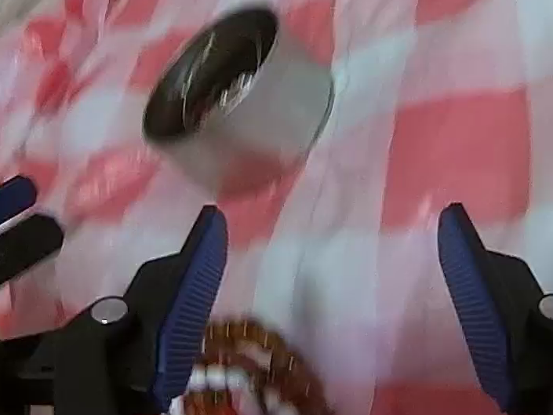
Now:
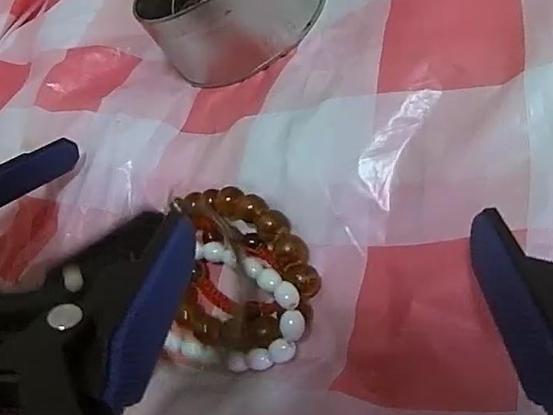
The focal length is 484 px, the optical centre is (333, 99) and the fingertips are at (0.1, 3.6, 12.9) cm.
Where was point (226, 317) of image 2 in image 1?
out of view
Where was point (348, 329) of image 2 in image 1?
out of view
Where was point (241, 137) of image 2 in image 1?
[255, 262]
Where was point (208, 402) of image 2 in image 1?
out of view
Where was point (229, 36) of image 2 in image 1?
[237, 150]
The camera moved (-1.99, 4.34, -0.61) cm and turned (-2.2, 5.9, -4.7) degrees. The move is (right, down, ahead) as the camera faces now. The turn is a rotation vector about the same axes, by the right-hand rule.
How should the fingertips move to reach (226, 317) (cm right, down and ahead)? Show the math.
Same point in image 1: out of view, so can't triangulate
Depth ≈ 15.3 cm
Right of the camera ≈ -3.7 cm
Down from the camera ≈ 7.6 cm
Offset = (right, down, depth) − fingertips = (-3.7, 7.6, 15.3) − (0.1, 3.6, 12.9) = (-3.8, 4.0, 2.4) cm
Would the fingertips close on that exact spot? no
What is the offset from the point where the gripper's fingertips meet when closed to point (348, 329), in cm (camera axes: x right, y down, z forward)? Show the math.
Same point in image 1: out of view, so can't triangulate
Depth ≈ 13.9 cm
Right of the camera ≈ 0.5 cm
Down from the camera ≈ 7.2 cm
Offset = (right, down, depth) − fingertips = (0.5, 7.2, 13.9) − (0.1, 3.6, 12.9) = (0.4, 3.6, 1.0) cm
Would the fingertips close on that exact spot? no
